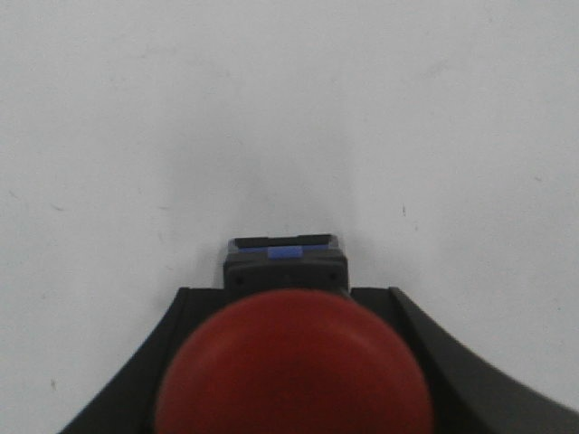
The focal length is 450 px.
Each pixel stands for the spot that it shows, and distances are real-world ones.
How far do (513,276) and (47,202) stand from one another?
14.9cm

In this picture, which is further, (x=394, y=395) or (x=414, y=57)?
(x=414, y=57)

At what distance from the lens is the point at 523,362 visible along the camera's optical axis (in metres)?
0.15

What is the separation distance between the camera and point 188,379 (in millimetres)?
75

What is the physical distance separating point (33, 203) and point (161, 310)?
0.05 metres

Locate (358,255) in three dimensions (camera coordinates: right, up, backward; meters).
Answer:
(0.023, -0.018, -0.146)

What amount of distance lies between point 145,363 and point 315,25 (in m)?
0.10

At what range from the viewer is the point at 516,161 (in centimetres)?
14.6

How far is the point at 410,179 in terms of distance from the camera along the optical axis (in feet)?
0.47

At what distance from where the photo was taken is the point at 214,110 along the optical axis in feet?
0.45

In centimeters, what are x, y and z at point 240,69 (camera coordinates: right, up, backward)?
(-1.5, 4.1, -13.7)

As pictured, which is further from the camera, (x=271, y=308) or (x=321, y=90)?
(x=321, y=90)

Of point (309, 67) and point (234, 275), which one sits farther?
point (309, 67)

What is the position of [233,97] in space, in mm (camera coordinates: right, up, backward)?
(-17, 32, -137)

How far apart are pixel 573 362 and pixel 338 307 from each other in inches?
4.58

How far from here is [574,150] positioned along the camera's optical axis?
147 mm

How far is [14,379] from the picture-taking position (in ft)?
0.46

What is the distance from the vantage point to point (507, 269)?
14.9 cm

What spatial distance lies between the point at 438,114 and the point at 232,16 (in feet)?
0.23

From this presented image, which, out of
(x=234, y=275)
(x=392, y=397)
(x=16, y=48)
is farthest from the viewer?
(x=16, y=48)

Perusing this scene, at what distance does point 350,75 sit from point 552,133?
0.07 m

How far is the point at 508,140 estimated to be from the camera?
0.475ft

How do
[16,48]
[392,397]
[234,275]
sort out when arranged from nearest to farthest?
[392,397], [234,275], [16,48]
